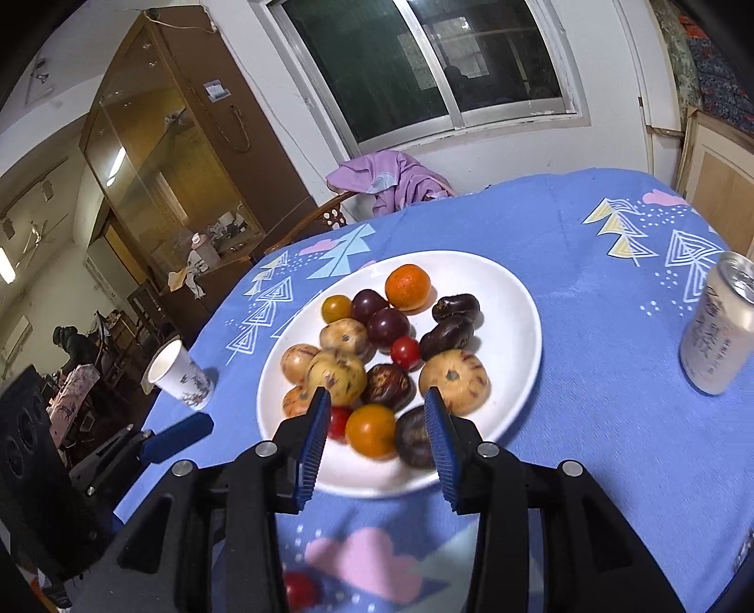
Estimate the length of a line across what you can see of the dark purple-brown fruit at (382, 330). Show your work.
Physical size: about 3.8 cm
Opposite edges: (370, 340), (404, 314)
Size in pixels = sqrt((404 - 370)^2 + (340 - 314)^2) = 43 px
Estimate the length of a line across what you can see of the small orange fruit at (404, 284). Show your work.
Physical size: about 4.4 cm
Opposite edges: (392, 272), (423, 303)
Size in pixels = sqrt((423 - 392)^2 + (303 - 272)^2) = 44 px
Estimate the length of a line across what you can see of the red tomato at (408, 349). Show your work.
Physical size: about 2.5 cm
Opposite edges: (395, 363), (417, 341)
Size in pixels = sqrt((417 - 395)^2 + (363 - 341)^2) = 31 px
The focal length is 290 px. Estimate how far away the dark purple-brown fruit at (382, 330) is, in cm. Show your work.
Distance from the camera = focal length * physical size / size in pixels = 290 * 3.8 / 43 = 25.6 cm
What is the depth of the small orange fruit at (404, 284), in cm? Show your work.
Distance from the camera = focal length * physical size / size in pixels = 290 * 4.4 / 44 = 29.0 cm
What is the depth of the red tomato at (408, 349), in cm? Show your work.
Distance from the camera = focal length * physical size / size in pixels = 290 * 2.5 / 31 = 23.4 cm
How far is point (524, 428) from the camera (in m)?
0.174
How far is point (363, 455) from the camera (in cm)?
18.4
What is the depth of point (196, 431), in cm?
15.4
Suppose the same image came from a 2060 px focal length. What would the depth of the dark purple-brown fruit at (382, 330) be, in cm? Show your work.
Distance from the camera = focal length * physical size / size in pixels = 2060 * 3.8 / 43 = 182.0 cm
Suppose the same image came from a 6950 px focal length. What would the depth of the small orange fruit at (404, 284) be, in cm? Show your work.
Distance from the camera = focal length * physical size / size in pixels = 6950 * 4.4 / 44 = 695.0 cm
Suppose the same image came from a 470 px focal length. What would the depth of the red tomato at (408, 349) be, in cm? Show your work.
Distance from the camera = focal length * physical size / size in pixels = 470 * 2.5 / 31 = 37.9 cm
